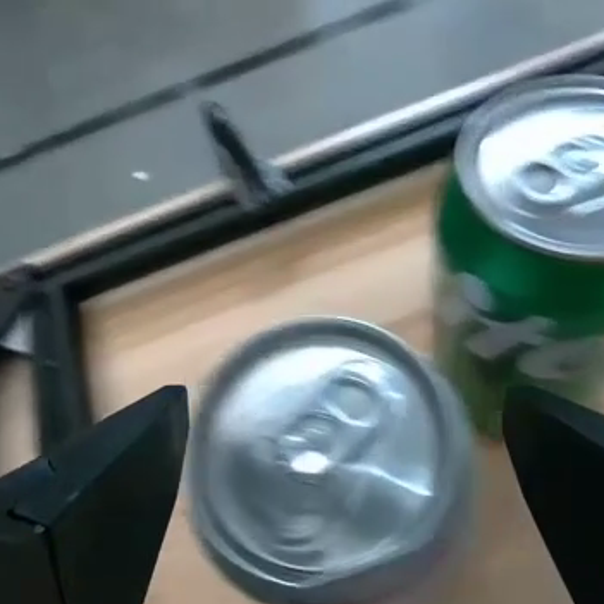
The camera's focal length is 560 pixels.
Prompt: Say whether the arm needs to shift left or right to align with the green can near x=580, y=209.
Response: right

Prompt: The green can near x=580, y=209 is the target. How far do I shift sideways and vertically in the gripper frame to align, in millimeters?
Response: right: 49mm, up: 36mm

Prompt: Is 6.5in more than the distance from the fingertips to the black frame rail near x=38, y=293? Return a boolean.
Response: false

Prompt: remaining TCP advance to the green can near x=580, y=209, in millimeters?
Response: roughly 21mm

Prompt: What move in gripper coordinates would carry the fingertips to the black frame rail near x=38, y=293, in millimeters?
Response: left: 139mm, down: 28mm, forward: 163mm

